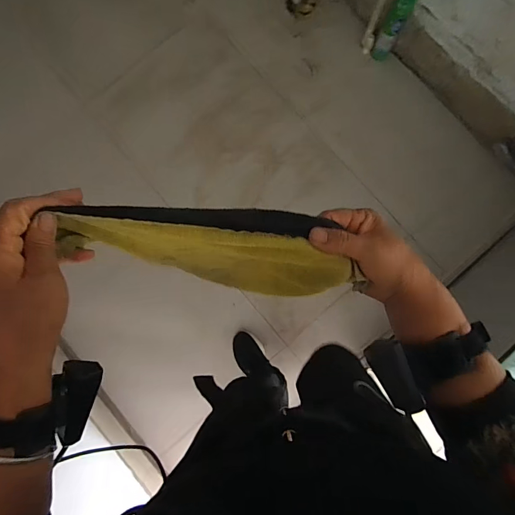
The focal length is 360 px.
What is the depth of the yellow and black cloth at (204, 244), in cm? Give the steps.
Edge pixels: (57, 236), (357, 265)
True span ~ 32.3 cm
Span in the image = sqrt((357 - 57)**2 + (265 - 236)**2) = 301 px
Depth = focal length * true span / span in the image = 360 * 32.3 / 301 = 38.6 cm
